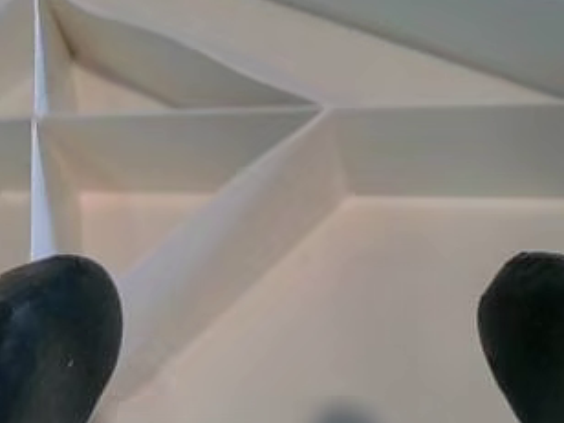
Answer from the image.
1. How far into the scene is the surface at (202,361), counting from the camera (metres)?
0.172 metres or so.
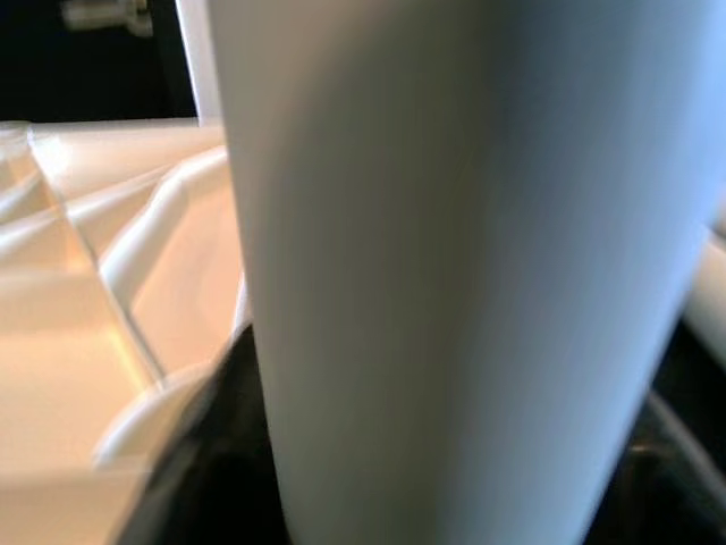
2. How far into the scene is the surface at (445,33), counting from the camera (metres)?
0.040 metres or so.
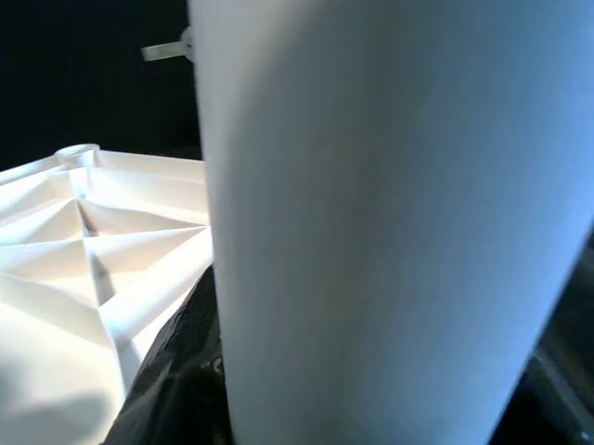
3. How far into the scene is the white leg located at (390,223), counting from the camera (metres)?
0.048 metres or so.
